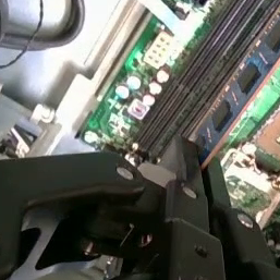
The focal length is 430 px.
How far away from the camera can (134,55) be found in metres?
0.272

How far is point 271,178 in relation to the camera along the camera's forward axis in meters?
0.294

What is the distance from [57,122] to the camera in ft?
0.982

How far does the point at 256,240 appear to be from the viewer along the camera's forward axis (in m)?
0.114

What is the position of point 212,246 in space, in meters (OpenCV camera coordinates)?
(0.017, 0.025, 0.097)

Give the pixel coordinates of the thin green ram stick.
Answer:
(255, 71)

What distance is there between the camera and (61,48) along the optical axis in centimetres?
29.0

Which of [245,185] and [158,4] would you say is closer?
[158,4]

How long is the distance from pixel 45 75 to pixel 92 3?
58 millimetres

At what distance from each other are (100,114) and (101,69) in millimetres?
30

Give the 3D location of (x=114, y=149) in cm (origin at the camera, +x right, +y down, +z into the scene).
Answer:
(-1.7, 0.7, 30.3)

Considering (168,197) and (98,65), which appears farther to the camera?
(98,65)

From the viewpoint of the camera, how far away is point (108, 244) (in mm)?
113

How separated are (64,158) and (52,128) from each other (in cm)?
19.3

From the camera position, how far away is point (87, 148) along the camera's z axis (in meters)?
0.317

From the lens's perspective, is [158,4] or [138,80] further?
[138,80]

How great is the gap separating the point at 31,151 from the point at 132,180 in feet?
0.652

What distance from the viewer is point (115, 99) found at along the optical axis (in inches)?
11.27
